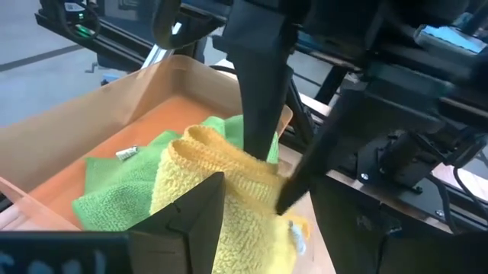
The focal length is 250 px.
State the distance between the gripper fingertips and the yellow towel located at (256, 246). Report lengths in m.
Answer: About 0.03 m.
